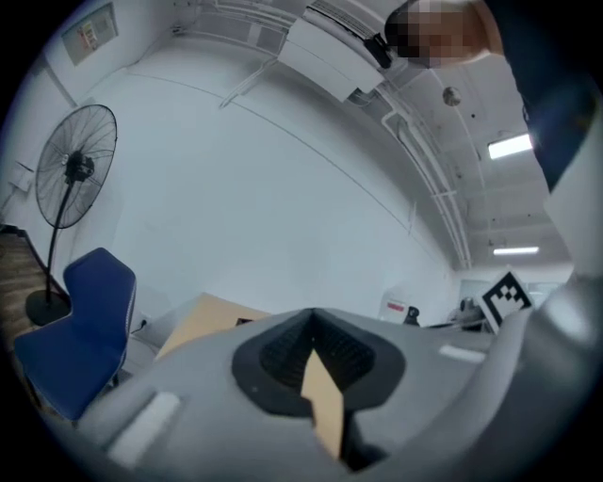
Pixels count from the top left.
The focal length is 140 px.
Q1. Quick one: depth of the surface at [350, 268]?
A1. Roughly 49.8 inches from the viewpoint.

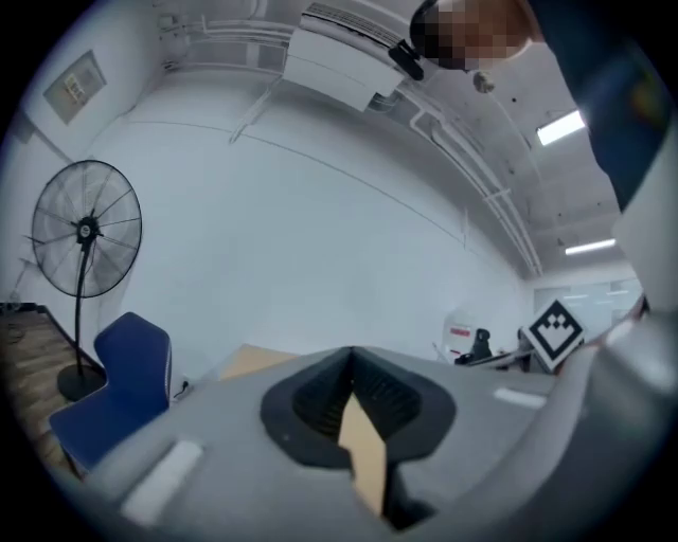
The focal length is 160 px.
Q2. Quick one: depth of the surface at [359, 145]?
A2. Roughly 51.6 inches from the viewpoint.

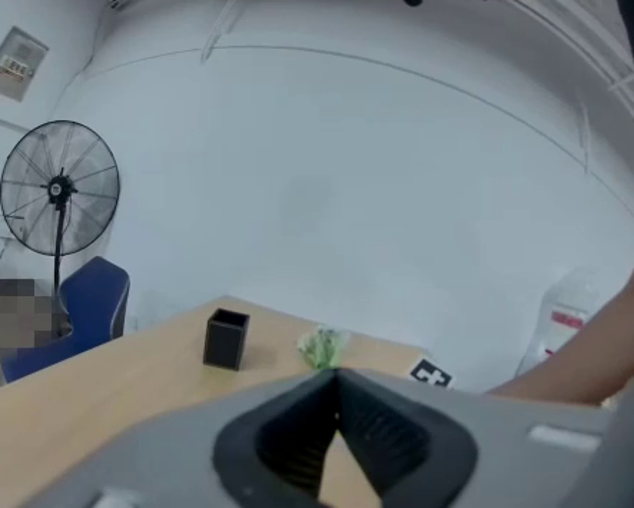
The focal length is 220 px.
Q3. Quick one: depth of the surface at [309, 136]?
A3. Roughly 37.0 inches from the viewpoint.

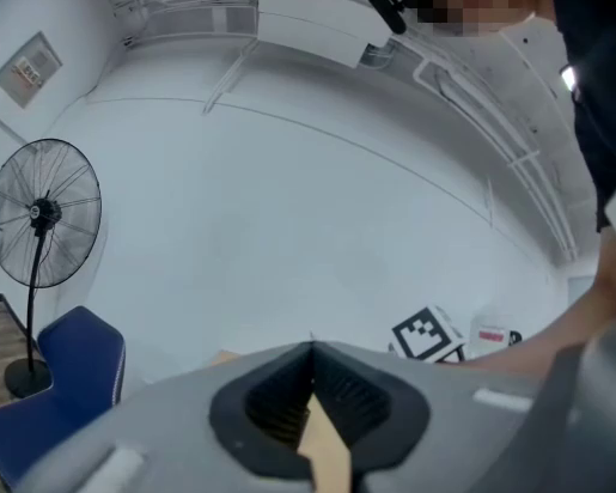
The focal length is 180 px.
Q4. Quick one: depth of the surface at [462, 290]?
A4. Roughly 43.3 inches from the viewpoint.

